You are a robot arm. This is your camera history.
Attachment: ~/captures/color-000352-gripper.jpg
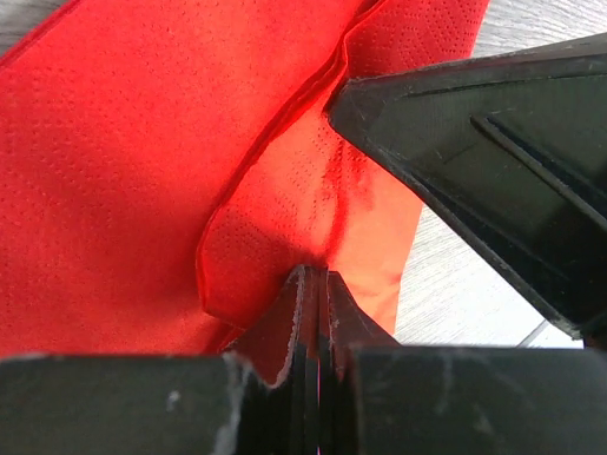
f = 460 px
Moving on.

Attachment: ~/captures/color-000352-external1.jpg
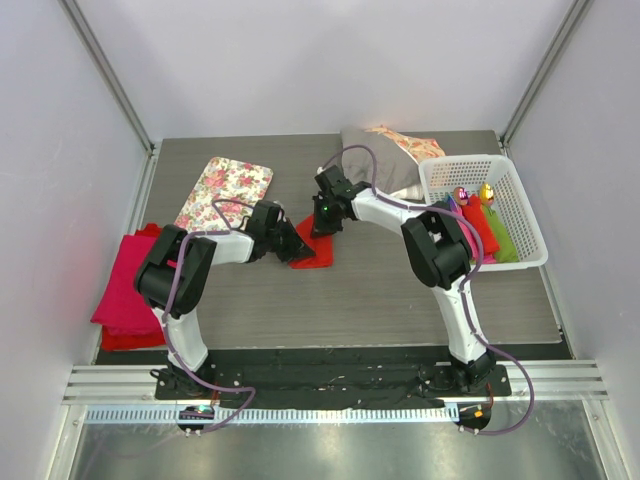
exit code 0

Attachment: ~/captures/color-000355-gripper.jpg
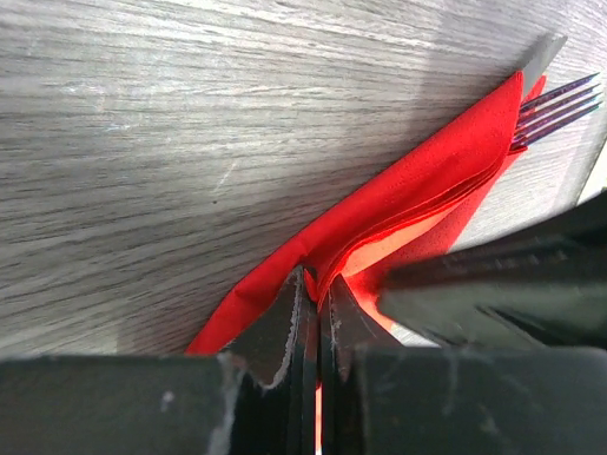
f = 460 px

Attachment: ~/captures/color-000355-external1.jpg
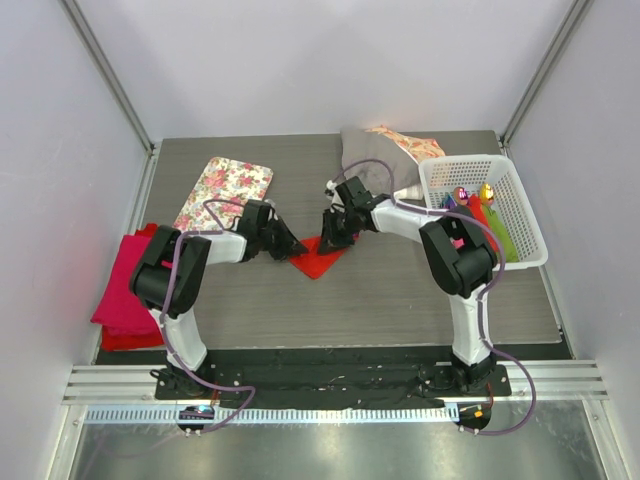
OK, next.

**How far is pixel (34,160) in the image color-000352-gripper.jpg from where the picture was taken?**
The camera is 8.0 centimetres from pixel (34,160) in the image color-000352-gripper.jpg.

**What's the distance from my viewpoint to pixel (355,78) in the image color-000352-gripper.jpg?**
12.0 centimetres or so.

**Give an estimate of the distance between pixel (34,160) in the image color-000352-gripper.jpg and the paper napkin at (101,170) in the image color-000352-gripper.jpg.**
I get 1.2 centimetres.

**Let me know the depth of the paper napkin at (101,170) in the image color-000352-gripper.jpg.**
That's 8.9 centimetres.

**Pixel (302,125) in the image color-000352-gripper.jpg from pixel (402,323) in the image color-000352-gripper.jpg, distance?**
About 15.8 centimetres, straight-line.

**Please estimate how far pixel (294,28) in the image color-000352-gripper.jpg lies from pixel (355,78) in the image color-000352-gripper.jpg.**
Roughly 2.3 centimetres in a straight line.

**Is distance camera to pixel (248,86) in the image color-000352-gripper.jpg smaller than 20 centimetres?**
Yes.

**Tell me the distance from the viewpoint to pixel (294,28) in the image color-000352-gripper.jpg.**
10.3 centimetres or so.

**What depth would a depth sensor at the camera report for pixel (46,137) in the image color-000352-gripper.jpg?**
Somewhere near 8.0 centimetres.

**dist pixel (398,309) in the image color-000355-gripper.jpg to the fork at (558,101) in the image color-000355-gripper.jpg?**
They're about 17.6 centimetres apart.

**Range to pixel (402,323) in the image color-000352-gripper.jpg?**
24.5 centimetres.

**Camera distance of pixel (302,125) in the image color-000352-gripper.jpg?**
The depth is 11.7 centimetres.

